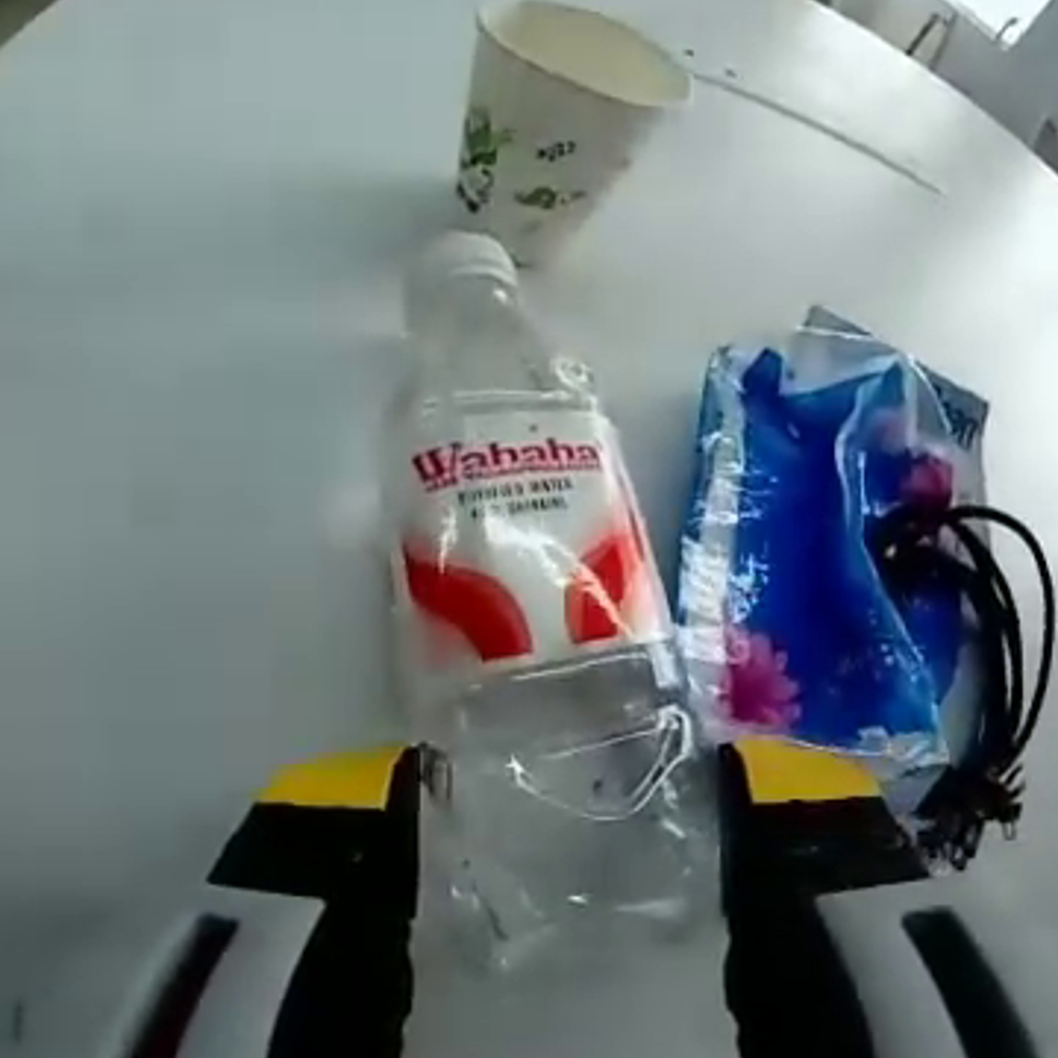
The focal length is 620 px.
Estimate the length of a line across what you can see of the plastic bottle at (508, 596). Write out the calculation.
Real size ≈ 5.0 cm
Opposite edges: (397, 608), (660, 582)
Apparent size = √((660 - 397)² + (608 - 582)²) = 264 px
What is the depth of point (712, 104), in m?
0.34
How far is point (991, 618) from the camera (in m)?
0.20
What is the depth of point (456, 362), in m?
0.13
